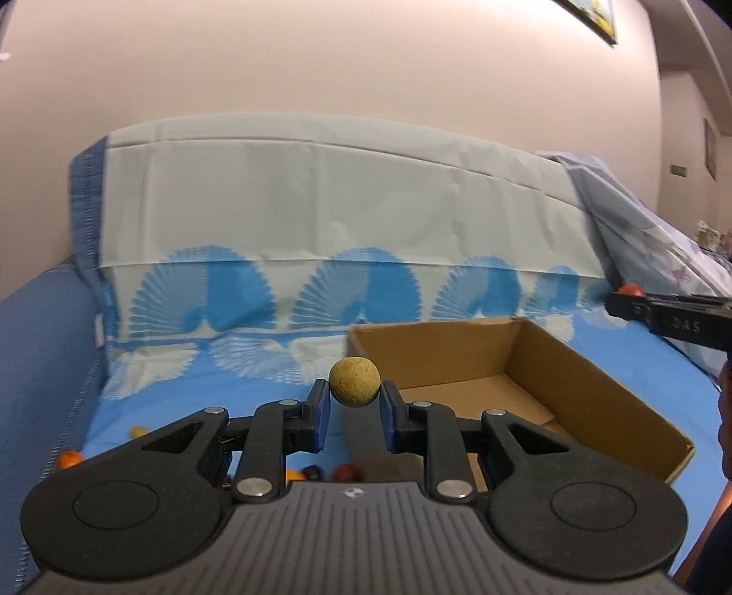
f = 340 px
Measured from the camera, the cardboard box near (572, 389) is 39.9 cm away.
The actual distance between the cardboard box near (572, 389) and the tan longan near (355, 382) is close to 40.3 cm.
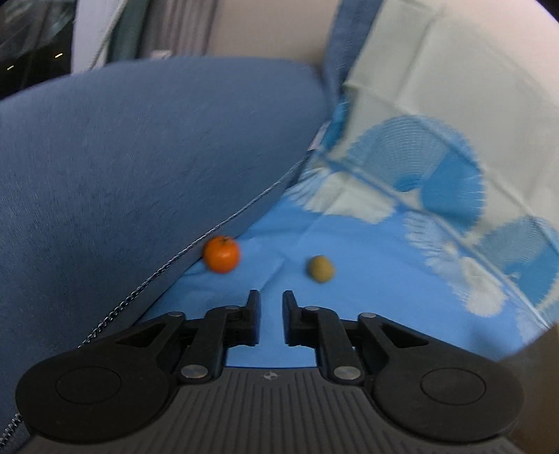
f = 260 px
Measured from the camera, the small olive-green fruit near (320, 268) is 27.2 cm away.
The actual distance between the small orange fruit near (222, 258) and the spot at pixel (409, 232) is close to 32.0 cm.
